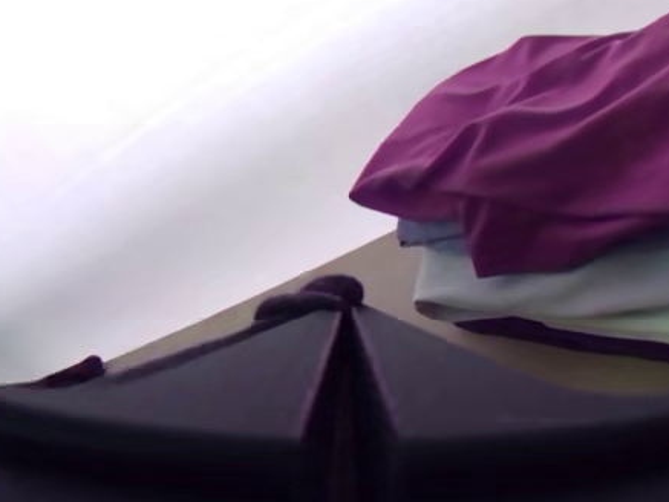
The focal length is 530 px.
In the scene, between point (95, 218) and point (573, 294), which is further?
point (95, 218)

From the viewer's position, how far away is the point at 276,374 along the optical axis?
0.209ft

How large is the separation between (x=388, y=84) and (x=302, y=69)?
86mm

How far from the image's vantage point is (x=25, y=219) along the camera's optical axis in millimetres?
572

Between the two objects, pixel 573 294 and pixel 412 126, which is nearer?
pixel 573 294

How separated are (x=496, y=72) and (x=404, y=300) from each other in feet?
0.698

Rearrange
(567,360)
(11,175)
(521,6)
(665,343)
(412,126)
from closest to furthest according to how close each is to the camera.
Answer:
(665,343), (567,360), (412,126), (521,6), (11,175)

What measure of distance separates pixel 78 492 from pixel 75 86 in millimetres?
522

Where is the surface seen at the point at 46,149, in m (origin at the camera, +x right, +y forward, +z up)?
(-0.318, 0.510, 0.103)

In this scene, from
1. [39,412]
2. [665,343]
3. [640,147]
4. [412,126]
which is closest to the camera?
[39,412]

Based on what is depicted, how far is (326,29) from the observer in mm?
454

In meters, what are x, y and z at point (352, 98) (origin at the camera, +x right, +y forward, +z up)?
(0.018, 0.502, 0.149)

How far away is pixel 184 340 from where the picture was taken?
2.008 feet

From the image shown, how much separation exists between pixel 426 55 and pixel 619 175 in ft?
0.934

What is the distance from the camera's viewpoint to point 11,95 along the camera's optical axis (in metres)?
0.463

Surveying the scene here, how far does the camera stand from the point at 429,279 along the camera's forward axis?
1.169ft

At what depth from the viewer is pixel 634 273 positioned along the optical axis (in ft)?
0.829

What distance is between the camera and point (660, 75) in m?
0.217

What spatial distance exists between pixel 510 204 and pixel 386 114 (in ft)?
0.841

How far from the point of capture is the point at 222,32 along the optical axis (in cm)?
44.7

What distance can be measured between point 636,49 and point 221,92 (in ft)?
1.229

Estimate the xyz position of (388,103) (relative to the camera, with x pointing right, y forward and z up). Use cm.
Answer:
(5.3, 50.7, 14.6)

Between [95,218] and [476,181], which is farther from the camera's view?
[95,218]
